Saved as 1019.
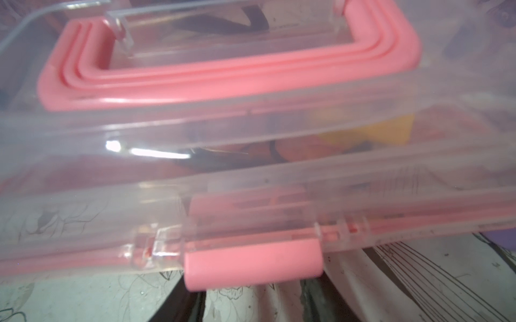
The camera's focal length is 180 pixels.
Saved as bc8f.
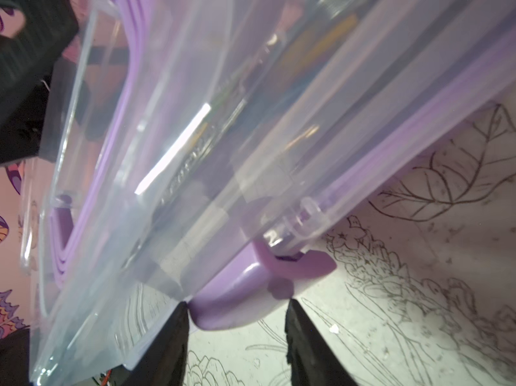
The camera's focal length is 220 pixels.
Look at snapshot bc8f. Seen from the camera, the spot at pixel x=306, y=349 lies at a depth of seven centimetres.
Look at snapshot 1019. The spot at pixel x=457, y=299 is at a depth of twelve centimetres.
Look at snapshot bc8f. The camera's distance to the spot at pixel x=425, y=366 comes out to eleven centimetres.
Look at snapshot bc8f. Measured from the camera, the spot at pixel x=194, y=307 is nine centimetres away.
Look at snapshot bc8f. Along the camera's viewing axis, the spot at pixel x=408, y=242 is twelve centimetres out.
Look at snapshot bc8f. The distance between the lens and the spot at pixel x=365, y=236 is thirteen centimetres.
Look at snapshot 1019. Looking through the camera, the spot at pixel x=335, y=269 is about thirteen centimetres away.
